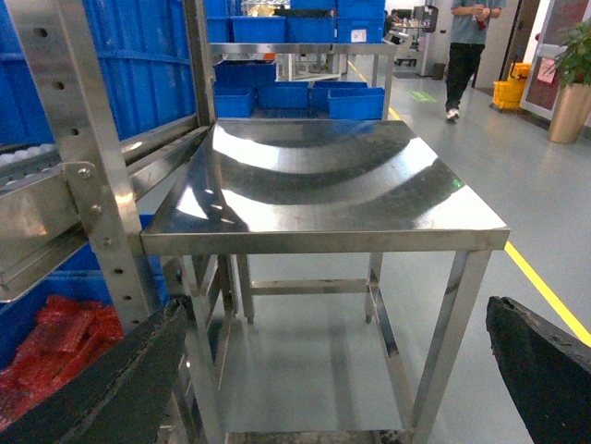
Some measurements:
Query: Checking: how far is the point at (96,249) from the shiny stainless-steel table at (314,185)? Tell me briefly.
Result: Just about 37.1 cm.
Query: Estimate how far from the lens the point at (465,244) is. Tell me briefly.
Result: About 54.9 cm from the camera.
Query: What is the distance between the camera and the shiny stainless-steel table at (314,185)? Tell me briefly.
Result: Approximately 68.7 cm.
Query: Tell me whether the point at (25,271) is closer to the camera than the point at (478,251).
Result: yes
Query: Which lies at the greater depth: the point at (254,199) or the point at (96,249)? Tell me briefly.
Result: The point at (254,199) is deeper.
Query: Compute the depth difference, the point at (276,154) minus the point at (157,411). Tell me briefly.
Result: The point at (276,154) is farther by 75.4 cm.
